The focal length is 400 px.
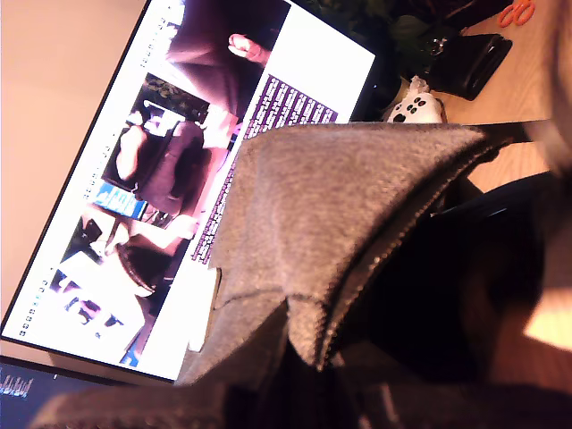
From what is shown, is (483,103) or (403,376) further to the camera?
(483,103)

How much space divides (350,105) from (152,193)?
1.000 feet

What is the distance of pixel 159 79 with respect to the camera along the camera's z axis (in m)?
0.500

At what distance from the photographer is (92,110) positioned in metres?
0.492

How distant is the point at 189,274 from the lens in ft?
1.754

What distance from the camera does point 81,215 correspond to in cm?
48.6

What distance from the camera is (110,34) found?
495 mm

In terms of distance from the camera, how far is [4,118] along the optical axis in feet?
1.559

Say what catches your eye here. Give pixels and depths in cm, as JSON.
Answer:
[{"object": "white game controller", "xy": [414, 107], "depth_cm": 59.3}]

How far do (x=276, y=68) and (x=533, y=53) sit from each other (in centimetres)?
32.9

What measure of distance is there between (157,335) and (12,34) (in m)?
0.401

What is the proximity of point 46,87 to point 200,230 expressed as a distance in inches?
9.74

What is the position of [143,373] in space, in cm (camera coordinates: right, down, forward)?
(-19.3, 19.9, 52.7)

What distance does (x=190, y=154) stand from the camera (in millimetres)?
521

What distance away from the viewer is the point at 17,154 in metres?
0.482

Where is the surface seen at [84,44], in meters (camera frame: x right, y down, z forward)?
(-0.249, -0.210, 0.487)
